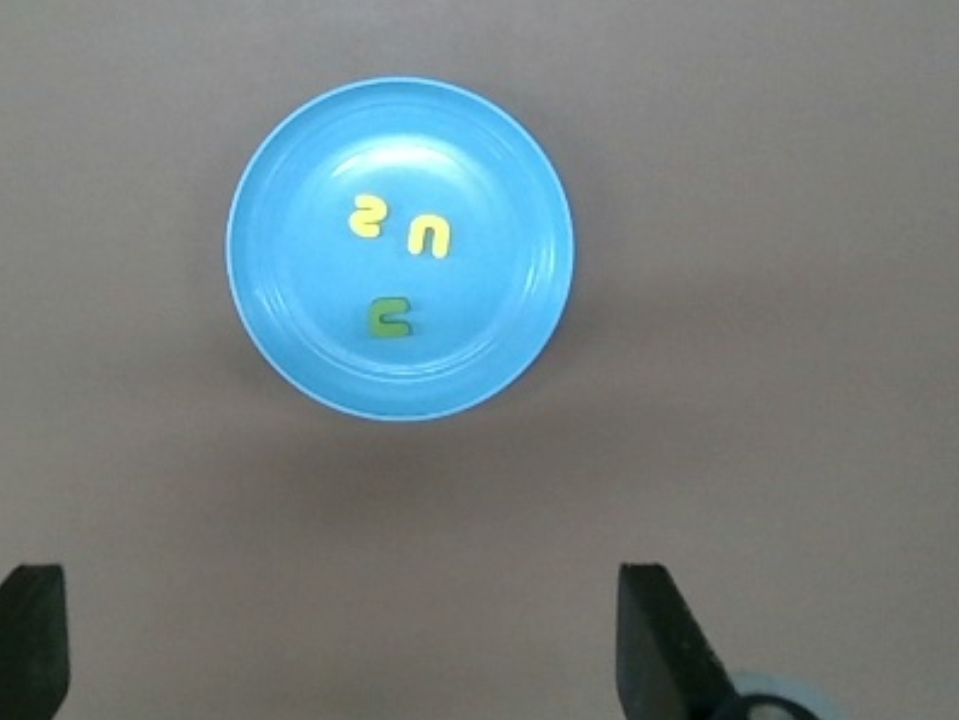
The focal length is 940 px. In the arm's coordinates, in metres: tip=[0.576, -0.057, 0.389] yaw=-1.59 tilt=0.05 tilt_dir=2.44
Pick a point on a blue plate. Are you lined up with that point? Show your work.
Blue plate: at (399, 242)
Where the gripper would land: (408, 251)
Offset right in the picture ≈ -0.005 m
Offset up in the picture ≈ 0.005 m
Picture right, in the arm's axes = (cos(yaw), sin(yaw)) = (cos(-1.59), sin(-1.59)) = (-0.019, -1.000)
Picture up, in the arm's axes = (-sin(yaw), cos(yaw)) = (1.000, -0.019)
Move = offset right · picture right + offset up · picture up = -0.005 · (-0.019, -1.000) + 0.005 · (1.000, -0.019) = (0.005, 0.005) m
New position = tip + move = (0.576, -0.057) + (0.005, 0.005) = (0.581, -0.052) m
Distance to move = √(0.005² + 0.005²) = 0.007 m
Lined up (within 0.02 m)? 0.007 < 0.02, so yes
